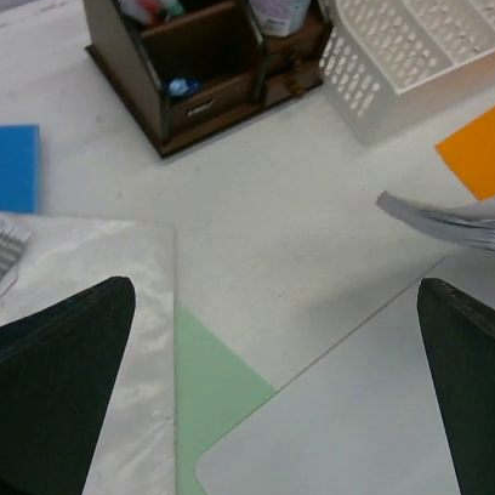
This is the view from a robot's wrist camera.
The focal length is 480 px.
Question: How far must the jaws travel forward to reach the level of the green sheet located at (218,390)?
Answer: 6.1 centimeters

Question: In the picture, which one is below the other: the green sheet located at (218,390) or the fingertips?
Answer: the green sheet located at (218,390)

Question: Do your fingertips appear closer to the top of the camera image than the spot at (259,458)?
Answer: yes

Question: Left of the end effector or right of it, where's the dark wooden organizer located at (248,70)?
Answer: left

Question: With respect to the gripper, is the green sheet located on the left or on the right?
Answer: left

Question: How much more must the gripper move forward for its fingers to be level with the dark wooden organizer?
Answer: 31.7 centimeters

